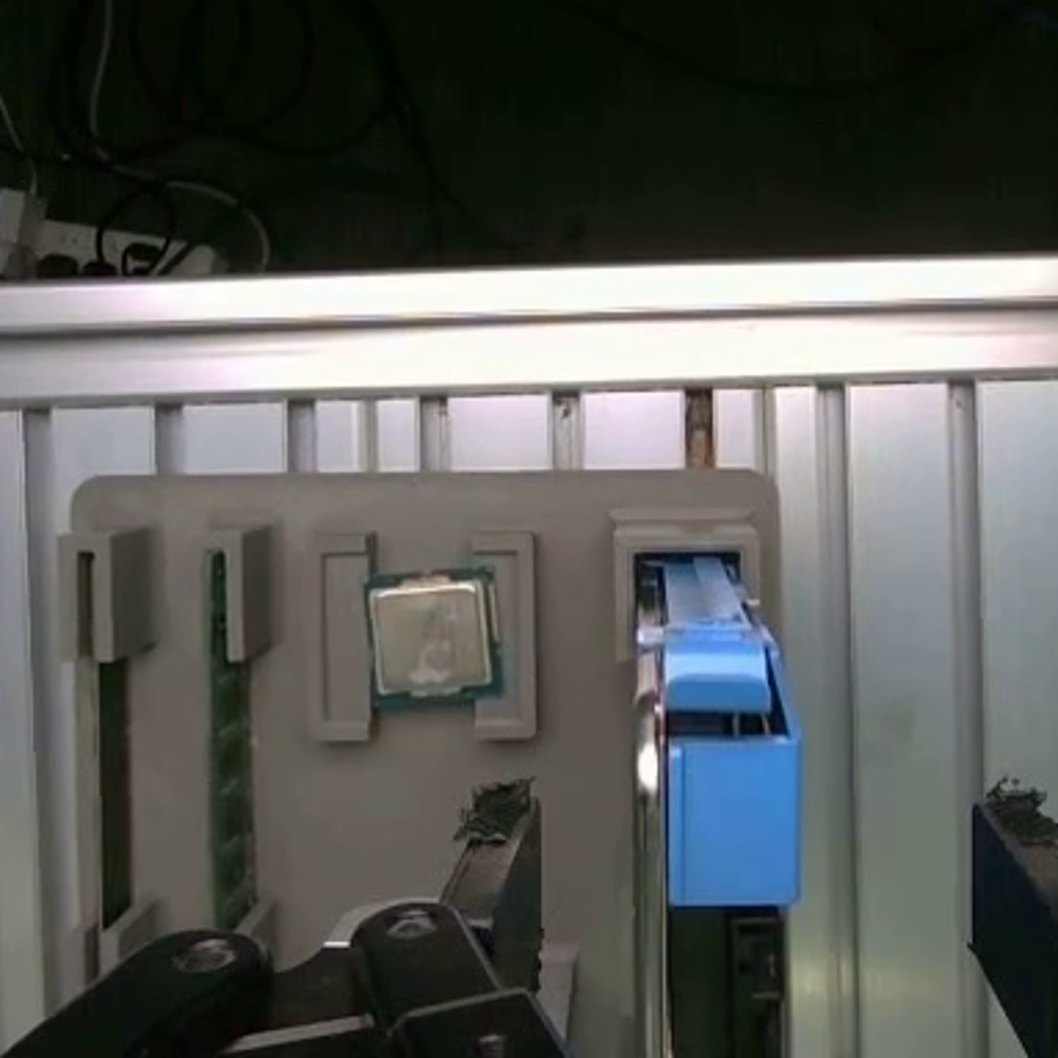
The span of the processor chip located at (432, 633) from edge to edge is 0.036 m.
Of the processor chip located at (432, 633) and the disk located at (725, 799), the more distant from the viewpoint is the processor chip.
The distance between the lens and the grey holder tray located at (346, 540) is 0.310 m.
